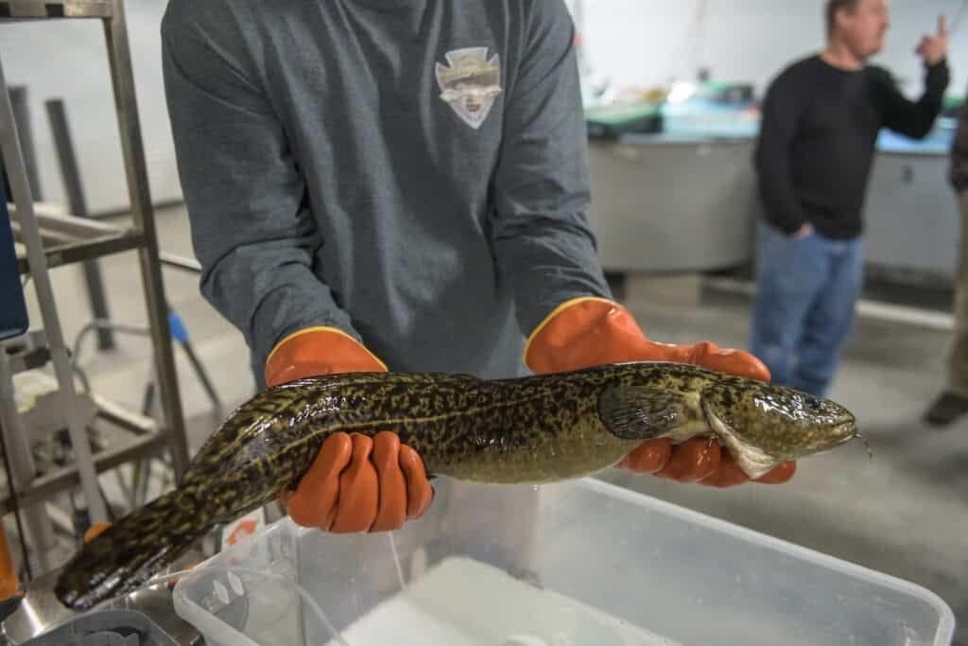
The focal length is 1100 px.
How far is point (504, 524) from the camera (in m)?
2.214
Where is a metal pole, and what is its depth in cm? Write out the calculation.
Location: (80, 213)
Endpoints: (53, 98), (110, 349)
Size in the image = √((110 − 53)² + (349 − 98)²) = 257 px
Real size ≈ 88.2 cm
Distance from the camera = focal length × real size ÷ size in the image = 1100 × 88.2 ÷ 257 = 377.5 cm
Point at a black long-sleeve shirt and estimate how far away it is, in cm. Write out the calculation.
Location: (832, 140)
Endpoints: (766, 216), (942, 61)
Size in the image = √((942 − 766)² + (216 − 61)²) = 235 px
Real size ≈ 74.4 cm
Distance from the camera = focal length × real size ÷ size in the image = 1100 × 74.4 ÷ 235 = 348.3 cm
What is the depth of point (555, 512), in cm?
219.1
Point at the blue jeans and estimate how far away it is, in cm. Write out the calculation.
Location: (804, 305)
Endpoints: (799, 389), (812, 234)
Size in the image = √((812 − 799)² + (389 − 234)²) = 156 px
Real size ≈ 51.4 cm
Distance from the camera = focal length × real size ÷ size in the image = 1100 × 51.4 ÷ 156 = 362.4 cm
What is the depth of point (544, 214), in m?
2.174
